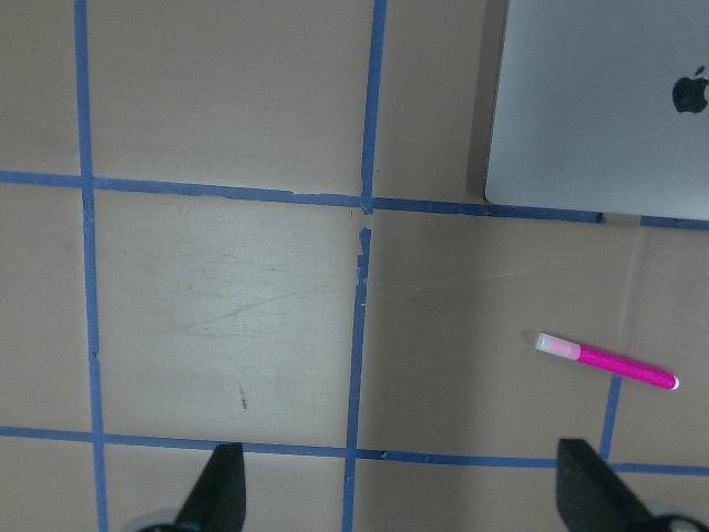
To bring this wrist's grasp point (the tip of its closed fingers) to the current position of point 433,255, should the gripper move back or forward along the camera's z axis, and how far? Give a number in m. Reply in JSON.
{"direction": "forward", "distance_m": 0.296}

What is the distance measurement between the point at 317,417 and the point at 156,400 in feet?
0.50

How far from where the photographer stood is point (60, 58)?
425 mm

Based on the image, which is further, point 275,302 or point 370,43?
point 275,302

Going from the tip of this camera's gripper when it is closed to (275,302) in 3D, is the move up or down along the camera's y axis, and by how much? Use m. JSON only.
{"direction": "up", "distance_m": 0.025}

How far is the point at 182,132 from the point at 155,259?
0.12m

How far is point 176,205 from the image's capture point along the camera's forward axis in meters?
0.45

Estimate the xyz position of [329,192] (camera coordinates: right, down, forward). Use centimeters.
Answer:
(-2.6, -6.3, 44.6)

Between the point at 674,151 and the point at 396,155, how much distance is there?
0.23 metres

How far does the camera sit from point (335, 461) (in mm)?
499

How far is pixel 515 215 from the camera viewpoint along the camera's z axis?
44.9cm

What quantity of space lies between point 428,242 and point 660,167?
20.6 cm

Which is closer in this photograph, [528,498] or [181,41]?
[181,41]

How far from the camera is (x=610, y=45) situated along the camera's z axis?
41.5cm

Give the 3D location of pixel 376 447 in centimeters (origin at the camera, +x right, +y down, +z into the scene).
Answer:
(1.6, 17.6, 49.5)

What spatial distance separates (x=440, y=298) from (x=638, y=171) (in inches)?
7.88

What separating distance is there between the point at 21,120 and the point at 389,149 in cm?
31.5

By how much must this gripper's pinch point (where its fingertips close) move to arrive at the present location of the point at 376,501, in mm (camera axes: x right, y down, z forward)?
(5, 176, 347)

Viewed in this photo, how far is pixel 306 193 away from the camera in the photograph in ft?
1.47

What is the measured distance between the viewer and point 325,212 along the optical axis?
1.474ft

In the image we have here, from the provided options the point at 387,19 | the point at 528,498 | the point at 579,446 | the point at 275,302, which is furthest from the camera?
the point at 528,498

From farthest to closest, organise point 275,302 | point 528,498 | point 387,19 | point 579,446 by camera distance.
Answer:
1. point 528,498
2. point 275,302
3. point 387,19
4. point 579,446

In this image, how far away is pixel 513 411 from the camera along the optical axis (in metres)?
0.49

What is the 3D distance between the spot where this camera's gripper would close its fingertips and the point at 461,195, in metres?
0.32

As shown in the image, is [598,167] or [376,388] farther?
[376,388]

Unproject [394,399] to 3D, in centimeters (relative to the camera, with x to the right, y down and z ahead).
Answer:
(3.4, 12.7, 48.5)

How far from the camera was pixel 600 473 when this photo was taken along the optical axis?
0.12 meters
